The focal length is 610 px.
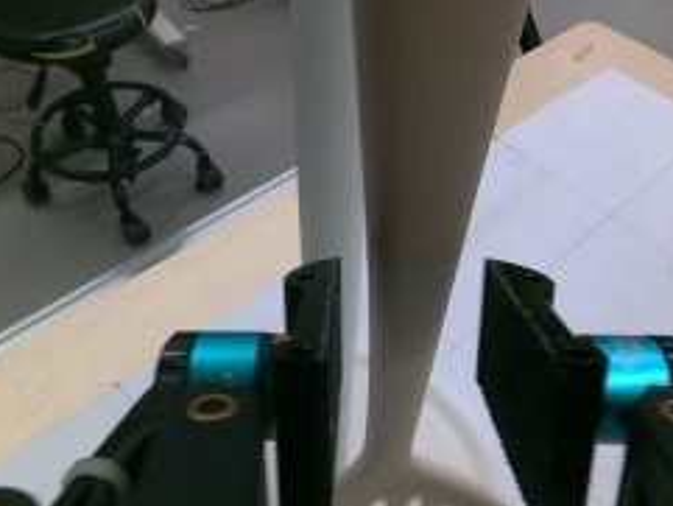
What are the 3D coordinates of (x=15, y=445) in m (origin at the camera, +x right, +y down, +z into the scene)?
(-0.207, 0.125, 0.390)

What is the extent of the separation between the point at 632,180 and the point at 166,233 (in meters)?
1.056

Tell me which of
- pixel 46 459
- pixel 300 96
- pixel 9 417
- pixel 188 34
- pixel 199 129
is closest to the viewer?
pixel 300 96

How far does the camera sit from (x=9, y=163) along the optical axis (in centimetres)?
149.4

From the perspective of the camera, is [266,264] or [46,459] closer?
[46,459]

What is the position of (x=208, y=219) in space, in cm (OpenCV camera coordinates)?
(-29.3, -7.5, 140.8)

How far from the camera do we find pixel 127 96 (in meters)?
1.533

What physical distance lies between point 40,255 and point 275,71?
0.829 metres

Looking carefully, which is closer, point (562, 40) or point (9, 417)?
point (9, 417)

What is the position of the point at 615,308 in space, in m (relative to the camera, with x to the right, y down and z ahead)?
(0.216, 0.043, 0.459)

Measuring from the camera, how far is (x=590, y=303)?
1.516ft

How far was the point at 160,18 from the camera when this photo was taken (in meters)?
1.764

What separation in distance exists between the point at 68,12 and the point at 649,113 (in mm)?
941

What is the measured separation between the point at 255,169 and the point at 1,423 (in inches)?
45.58

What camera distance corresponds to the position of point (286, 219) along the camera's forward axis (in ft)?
1.704

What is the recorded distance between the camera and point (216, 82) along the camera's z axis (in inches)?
67.88

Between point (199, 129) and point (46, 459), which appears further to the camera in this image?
point (199, 129)

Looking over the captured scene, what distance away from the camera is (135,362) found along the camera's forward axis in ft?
1.409

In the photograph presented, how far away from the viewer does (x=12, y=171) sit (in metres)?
1.476

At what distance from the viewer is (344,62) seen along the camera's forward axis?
4.92 inches

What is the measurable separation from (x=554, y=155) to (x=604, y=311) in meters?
0.178

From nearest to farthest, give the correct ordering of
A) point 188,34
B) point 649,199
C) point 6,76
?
point 649,199 → point 6,76 → point 188,34

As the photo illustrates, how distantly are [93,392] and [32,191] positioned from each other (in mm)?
1099
